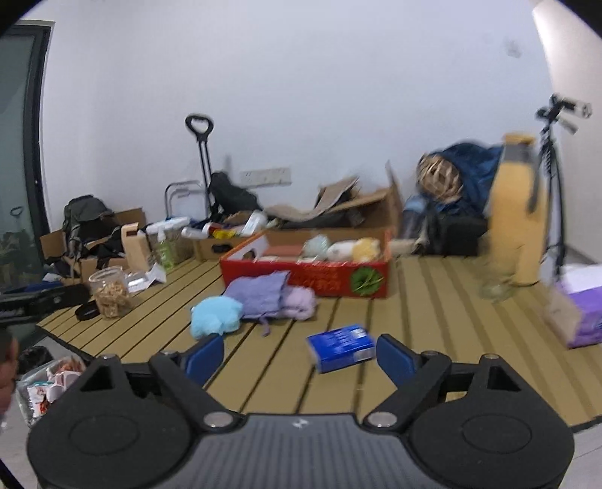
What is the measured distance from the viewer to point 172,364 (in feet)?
0.261

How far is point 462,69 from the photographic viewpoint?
847 mm

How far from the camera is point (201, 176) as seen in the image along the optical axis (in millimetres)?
1354

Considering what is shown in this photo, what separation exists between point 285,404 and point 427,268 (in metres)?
0.458

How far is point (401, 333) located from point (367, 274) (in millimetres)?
126

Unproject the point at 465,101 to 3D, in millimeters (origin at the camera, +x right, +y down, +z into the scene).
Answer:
(718, -747, 908)

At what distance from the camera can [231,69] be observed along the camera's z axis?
1.100 m

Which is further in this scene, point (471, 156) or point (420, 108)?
point (420, 108)

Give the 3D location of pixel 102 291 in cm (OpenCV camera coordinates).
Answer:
(-41.4, 4.1, 47.0)

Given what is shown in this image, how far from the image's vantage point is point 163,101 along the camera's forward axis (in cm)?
123.2

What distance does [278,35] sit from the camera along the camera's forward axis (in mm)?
983

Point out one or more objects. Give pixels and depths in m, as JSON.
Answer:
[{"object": "blue packet", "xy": [340, 345], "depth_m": 0.327}]

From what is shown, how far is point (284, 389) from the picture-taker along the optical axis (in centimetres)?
30.0

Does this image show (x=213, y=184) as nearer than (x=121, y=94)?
Yes

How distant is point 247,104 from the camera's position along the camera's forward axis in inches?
45.72

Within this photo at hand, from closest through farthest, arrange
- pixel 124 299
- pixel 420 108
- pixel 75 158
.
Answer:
pixel 124 299 < pixel 420 108 < pixel 75 158

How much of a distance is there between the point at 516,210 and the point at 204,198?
137.7 centimetres

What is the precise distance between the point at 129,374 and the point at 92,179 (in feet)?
7.103
